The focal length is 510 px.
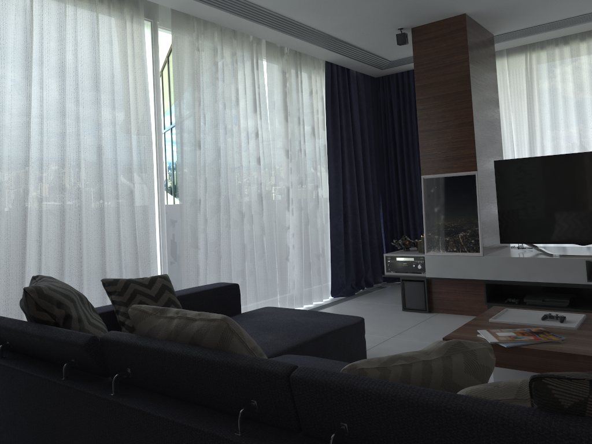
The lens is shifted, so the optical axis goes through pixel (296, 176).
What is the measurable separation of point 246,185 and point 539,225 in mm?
2445

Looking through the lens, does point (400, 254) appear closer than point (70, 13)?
No

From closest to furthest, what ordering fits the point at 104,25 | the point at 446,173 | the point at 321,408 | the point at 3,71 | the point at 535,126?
the point at 321,408, the point at 3,71, the point at 104,25, the point at 446,173, the point at 535,126

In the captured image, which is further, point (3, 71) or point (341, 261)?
point (341, 261)

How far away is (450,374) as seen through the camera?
1.22 meters

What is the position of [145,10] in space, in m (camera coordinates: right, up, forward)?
(-1.15, 1.28, 3.92)

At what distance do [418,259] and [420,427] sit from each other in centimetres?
366

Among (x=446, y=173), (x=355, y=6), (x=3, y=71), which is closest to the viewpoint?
(x=3, y=71)

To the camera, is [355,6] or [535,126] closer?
[355,6]

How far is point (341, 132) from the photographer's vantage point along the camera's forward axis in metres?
5.76

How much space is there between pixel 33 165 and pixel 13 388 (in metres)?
1.53

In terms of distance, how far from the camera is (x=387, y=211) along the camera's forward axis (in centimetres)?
630

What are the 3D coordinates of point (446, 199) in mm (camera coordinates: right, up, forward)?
(1294, -201, 4404)

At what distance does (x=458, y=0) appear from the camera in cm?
405

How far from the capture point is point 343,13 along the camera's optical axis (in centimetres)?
418

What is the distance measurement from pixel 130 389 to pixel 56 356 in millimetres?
443

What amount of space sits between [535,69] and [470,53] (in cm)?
150

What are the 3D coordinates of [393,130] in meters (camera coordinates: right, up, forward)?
(1.21, 0.56, 6.31)

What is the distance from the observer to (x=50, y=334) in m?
1.85

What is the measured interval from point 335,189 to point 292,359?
3.35 metres

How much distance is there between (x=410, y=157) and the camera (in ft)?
20.3

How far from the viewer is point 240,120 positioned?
442 cm

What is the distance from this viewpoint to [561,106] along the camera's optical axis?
527 centimetres
